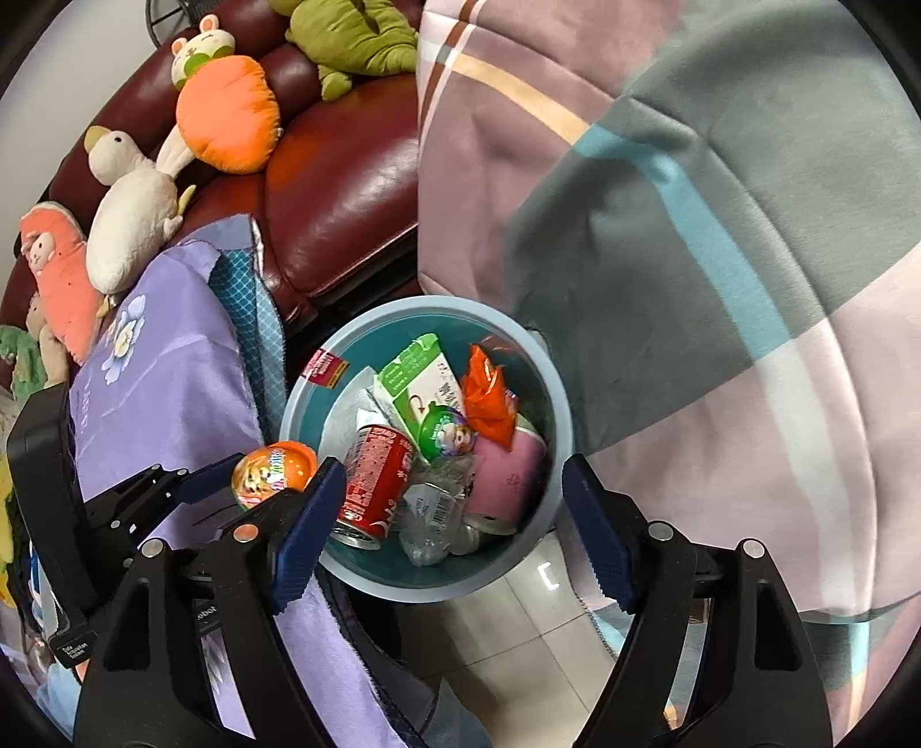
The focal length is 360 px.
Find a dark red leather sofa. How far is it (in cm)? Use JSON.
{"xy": [340, 190], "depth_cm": 42.5}
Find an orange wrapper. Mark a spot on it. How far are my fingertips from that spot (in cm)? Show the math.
Where the fingertips would meet: at (457, 468), depth ≈ 12.9 cm
Orange wrapper: at (487, 397), depth ≈ 27.6 cm
Forward = object depth - fingertip depth = 27.6 - 12.9 = 14.7 cm
Right of the fingertips ≈ 2.4 cm
Down from the fingertips ≈ -1.5 cm
Total distance = sqrt(forward^2 + right^2 + down^2) = sqrt(14.7^2 + 2.4^2 + (-1.5)^2) = 15.0 cm
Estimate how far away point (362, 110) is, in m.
0.483
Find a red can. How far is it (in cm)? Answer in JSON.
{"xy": [375, 484], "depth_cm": 24.8}
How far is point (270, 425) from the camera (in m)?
0.342
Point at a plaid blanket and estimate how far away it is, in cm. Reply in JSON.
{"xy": [691, 231], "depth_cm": 9.3}
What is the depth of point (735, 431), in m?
0.086
